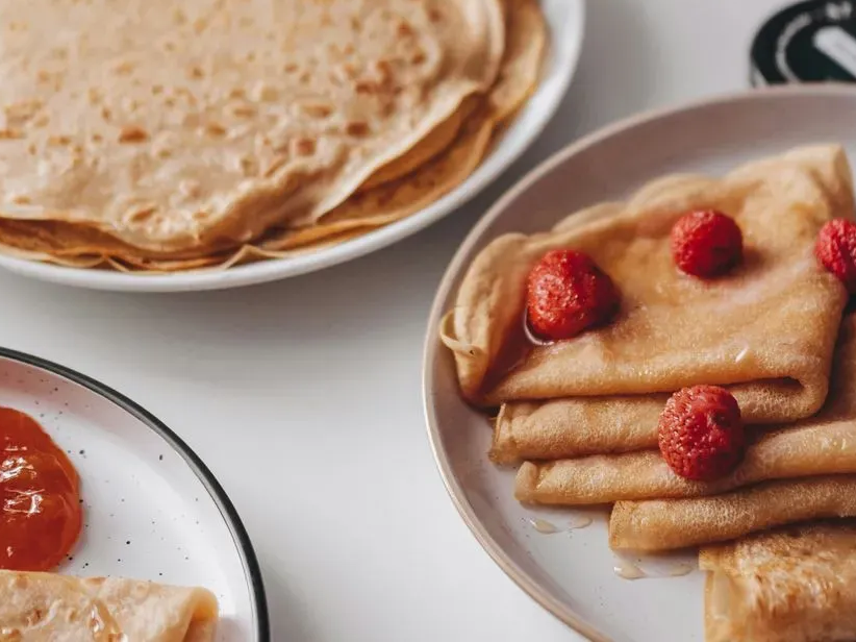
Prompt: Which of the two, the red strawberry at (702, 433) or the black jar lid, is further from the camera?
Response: The black jar lid.

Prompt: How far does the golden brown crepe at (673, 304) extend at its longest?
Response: 0.101 m.

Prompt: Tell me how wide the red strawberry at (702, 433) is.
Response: 0.022 m.

